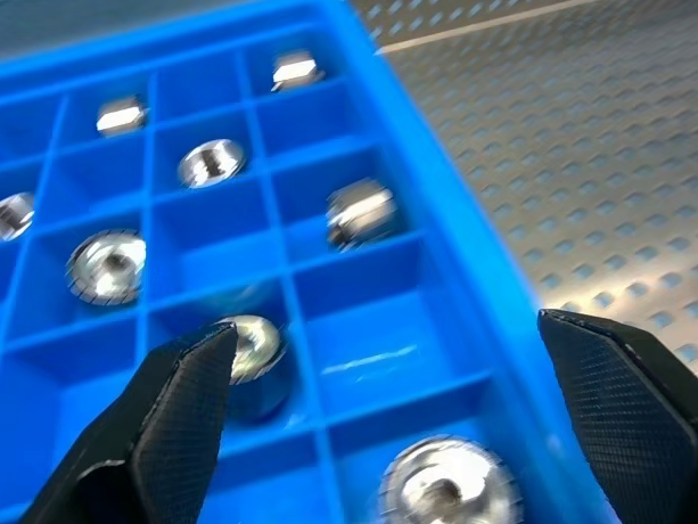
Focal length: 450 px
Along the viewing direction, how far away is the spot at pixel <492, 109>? 0.297 metres.
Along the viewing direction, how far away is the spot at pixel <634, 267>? 0.216 metres.
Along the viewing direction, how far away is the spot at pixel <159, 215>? 0.199 metres.
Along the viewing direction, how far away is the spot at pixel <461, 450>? 0.121 metres.
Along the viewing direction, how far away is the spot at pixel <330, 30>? 0.238 metres.
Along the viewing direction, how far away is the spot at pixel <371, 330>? 0.183 metres.
